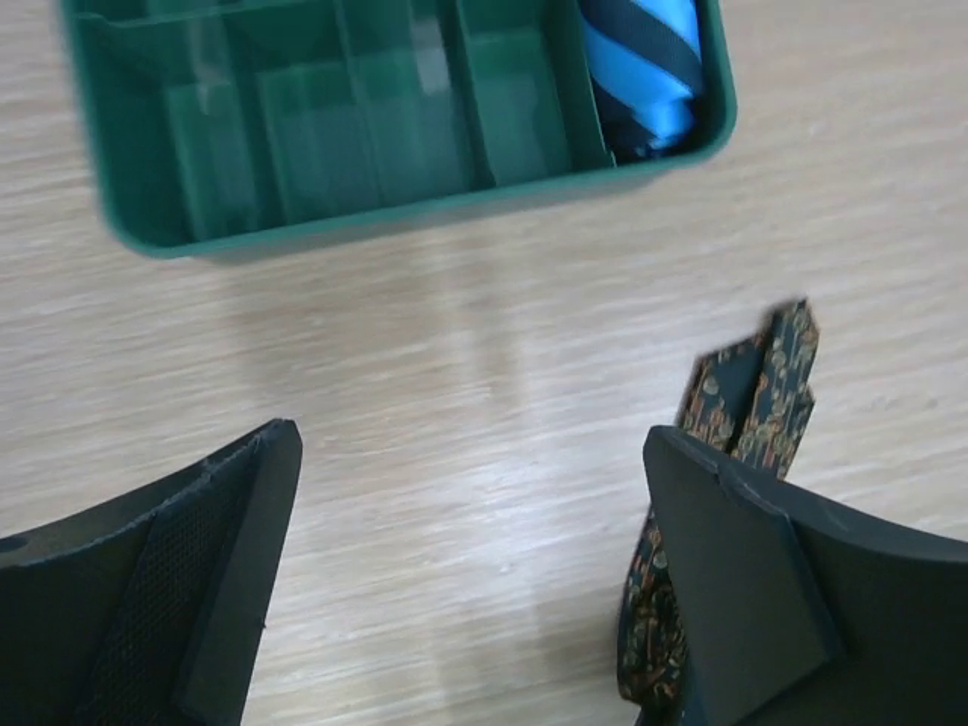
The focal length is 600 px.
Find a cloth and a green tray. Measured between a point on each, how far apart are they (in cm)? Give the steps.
Cloth: pixel (747, 404), depth ≈ 37.8 cm
Green tray: pixel (253, 121), depth ≈ 34.8 cm
Difference across the image ≈ 34.9 cm
Depth difference = 37.8 - 34.8 = 3.0 cm
Total distance = √(difference across the image² + depth difference²) = √(34.9² + 3.0²) = 35.0 cm
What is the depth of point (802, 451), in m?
0.381
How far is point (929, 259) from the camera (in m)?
0.389
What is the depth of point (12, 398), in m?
0.347
